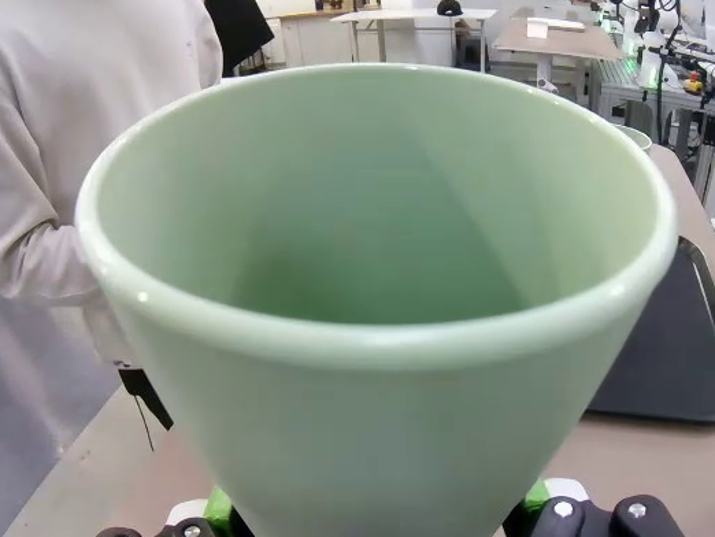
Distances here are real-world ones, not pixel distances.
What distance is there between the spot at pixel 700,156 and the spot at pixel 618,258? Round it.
around 249 cm
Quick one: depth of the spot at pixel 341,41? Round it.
around 405 cm
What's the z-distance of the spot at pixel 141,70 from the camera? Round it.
around 55 cm
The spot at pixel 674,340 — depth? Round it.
around 46 cm
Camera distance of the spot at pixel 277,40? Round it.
around 456 cm
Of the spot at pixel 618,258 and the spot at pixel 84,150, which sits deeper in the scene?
the spot at pixel 84,150
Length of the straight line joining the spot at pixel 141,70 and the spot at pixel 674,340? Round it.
around 70 cm
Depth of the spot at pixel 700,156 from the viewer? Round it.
around 193 cm
